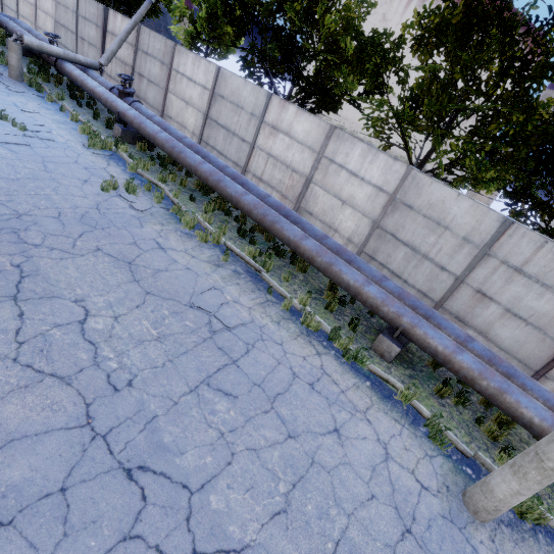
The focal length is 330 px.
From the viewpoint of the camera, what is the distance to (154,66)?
15441 mm

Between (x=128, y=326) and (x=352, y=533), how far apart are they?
177 inches

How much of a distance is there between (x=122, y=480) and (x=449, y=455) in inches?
219

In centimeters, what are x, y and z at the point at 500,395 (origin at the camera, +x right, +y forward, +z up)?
(438, 629, -233)

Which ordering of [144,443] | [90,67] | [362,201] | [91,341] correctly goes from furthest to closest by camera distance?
[90,67], [362,201], [91,341], [144,443]

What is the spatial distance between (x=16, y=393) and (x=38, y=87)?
583 inches

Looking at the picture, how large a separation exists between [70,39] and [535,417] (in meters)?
26.7

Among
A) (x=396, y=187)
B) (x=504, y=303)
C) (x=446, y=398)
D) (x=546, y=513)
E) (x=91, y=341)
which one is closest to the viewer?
(x=91, y=341)

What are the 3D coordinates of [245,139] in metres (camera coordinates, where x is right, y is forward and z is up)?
(-1.22, 12.93, 5.31)

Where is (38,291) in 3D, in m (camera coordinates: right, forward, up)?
(-3.91, 5.35, -0.24)

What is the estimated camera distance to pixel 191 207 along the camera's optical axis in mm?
10471

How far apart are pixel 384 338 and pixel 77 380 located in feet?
20.0

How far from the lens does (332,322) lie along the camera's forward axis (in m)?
8.12

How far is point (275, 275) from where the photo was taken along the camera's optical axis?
8.97 m

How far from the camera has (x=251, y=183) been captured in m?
10.7

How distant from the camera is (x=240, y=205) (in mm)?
9594

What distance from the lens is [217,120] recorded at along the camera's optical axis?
1364 cm

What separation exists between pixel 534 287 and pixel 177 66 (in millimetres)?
15533

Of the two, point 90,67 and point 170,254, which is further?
point 90,67

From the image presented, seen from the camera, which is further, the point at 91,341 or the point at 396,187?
the point at 396,187

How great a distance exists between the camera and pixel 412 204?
948cm

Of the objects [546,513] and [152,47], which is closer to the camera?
[546,513]

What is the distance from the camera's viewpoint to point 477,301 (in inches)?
350
